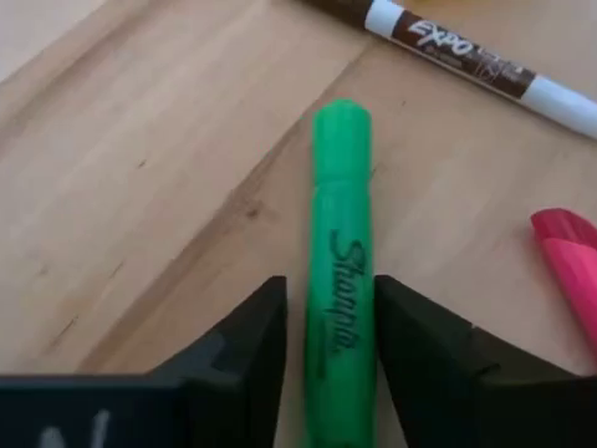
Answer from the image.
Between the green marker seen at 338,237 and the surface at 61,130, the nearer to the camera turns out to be the green marker seen at 338,237.
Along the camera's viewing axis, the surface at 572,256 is 3.8 inches out.
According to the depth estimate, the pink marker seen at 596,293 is 3.7 inches from the camera.
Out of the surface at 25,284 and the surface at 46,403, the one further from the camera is the surface at 25,284.
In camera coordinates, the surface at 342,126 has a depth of 4.1 inches.
